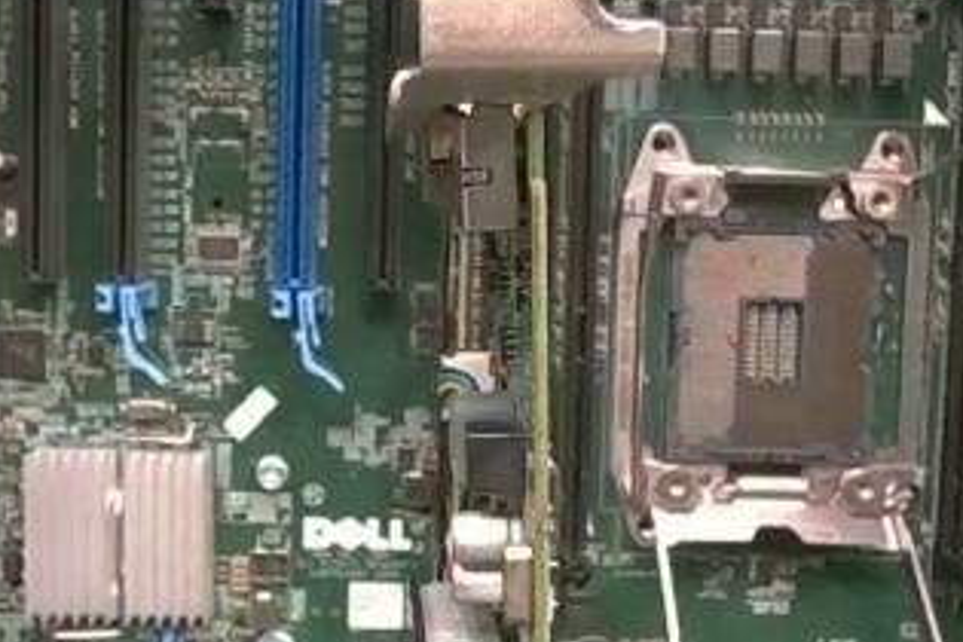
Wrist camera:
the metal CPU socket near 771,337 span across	49 millimetres.
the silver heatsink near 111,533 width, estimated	45 millimetres.
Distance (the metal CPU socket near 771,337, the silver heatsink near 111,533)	167 millimetres.
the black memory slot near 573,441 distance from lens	293 millimetres.
